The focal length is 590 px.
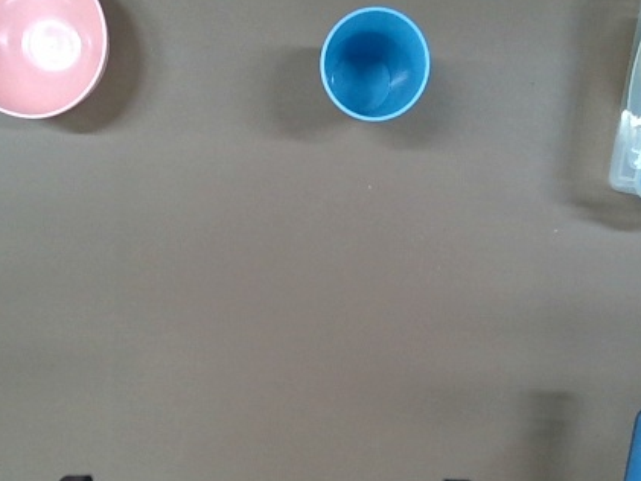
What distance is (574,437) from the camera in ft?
2.006

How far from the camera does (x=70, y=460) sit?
0.600 metres

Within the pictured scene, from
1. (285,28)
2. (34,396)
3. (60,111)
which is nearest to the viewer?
(60,111)

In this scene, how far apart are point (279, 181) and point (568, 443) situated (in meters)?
0.409

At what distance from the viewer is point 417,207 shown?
576 mm

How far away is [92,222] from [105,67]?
5.73 inches

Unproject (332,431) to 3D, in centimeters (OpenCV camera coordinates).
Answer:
(1.3, 19.9, 60.3)

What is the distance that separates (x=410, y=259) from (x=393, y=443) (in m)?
0.196

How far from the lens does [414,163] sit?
0.570m

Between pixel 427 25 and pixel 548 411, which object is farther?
pixel 548 411

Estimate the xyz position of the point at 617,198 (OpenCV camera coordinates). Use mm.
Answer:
(290, -40, 580)

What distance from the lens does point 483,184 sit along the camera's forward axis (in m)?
0.575

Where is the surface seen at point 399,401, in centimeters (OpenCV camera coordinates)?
(8.2, 16.6, 60.1)

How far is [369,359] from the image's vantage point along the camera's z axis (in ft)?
1.949

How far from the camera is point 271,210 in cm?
57.2

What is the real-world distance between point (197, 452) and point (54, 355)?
0.177 m

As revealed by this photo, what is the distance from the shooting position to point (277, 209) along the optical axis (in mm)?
572

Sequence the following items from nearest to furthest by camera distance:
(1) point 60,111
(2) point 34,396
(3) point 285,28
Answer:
(1) point 60,111
(3) point 285,28
(2) point 34,396

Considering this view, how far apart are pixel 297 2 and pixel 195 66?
0.360 ft

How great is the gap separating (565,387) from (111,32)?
0.565 meters

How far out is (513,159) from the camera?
0.572m

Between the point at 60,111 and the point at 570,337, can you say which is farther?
the point at 570,337

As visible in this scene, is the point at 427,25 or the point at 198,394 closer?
the point at 427,25
